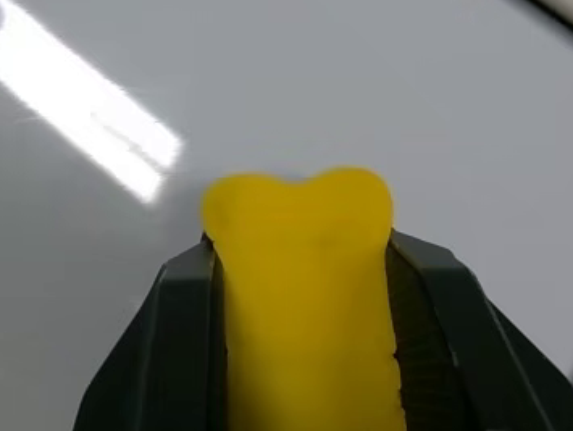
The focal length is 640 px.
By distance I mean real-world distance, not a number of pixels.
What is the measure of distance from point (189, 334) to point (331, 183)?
40 mm

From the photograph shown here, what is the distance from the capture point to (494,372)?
0.225 ft

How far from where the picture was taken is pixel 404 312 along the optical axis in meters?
0.086

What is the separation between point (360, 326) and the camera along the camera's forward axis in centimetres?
9.0

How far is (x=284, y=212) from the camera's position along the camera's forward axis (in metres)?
0.098

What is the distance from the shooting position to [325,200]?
0.099 meters

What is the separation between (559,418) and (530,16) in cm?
9.6

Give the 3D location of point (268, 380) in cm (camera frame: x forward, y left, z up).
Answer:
(8.5, 0.2, -2.2)

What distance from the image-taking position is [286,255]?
3.70 inches

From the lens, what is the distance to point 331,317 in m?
0.090

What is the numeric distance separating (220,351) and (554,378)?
0.121 ft

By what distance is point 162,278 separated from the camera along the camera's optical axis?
84 millimetres

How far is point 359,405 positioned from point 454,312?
0.019 m

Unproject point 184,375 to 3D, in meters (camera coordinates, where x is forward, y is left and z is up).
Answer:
(0.066, 0.011, -0.017)

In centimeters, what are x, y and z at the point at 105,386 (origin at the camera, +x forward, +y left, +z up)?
(6.7, 1.9, -1.8)

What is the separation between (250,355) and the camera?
0.086 meters

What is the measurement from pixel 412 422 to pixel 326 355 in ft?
0.045

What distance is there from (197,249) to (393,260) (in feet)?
0.094
